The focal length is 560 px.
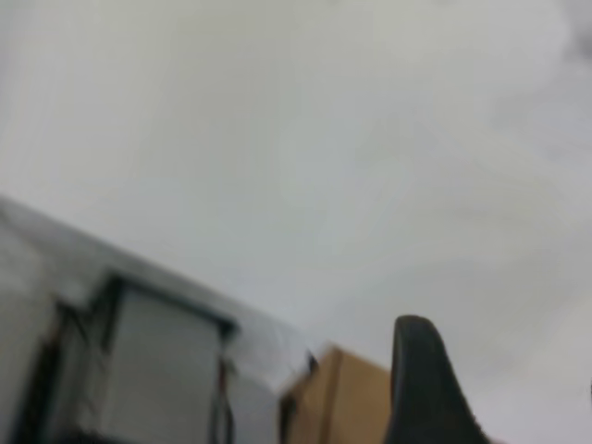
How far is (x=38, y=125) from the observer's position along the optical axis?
0.977 ft

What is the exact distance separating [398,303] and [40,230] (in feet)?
0.785

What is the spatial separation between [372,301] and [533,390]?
17.9cm

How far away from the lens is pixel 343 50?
269mm

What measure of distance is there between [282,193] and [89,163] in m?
0.108

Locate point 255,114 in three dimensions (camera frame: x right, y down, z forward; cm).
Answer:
(-2.4, -5.9, 29.3)

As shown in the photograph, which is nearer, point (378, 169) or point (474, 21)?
point (474, 21)

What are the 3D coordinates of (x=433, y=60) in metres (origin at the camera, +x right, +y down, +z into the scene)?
(0.063, -0.081, 0.273)

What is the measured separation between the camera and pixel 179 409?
0.383 meters

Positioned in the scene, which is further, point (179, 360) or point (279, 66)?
point (179, 360)

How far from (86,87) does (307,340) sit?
0.242 m

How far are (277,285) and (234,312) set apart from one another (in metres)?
0.044

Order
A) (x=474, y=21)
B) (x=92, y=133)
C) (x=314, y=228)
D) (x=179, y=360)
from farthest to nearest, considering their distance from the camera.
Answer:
1. (x=179, y=360)
2. (x=314, y=228)
3. (x=92, y=133)
4. (x=474, y=21)

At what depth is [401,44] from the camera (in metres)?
0.267

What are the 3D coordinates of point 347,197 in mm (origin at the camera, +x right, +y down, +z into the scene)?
(26, -18, 331)

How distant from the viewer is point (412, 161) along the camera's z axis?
0.313 m

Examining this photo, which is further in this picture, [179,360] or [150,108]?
[179,360]

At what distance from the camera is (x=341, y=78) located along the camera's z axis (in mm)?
279

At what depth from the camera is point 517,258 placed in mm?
367

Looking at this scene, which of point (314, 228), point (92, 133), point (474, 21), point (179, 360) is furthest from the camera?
point (179, 360)

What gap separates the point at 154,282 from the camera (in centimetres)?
38.6

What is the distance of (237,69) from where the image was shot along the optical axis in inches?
10.90

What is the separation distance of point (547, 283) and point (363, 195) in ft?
0.494
